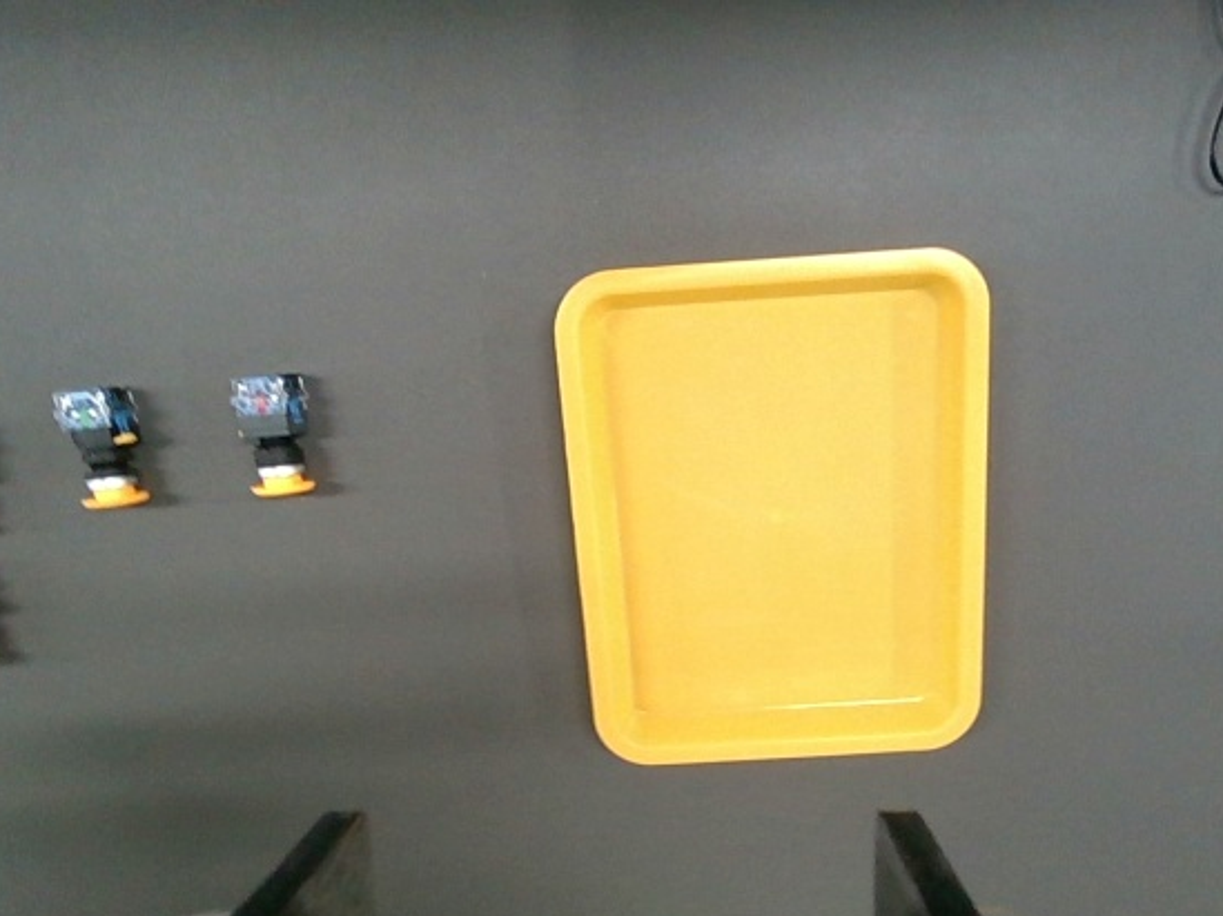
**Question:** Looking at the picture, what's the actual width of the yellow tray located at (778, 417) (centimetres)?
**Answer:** 26.1 centimetres

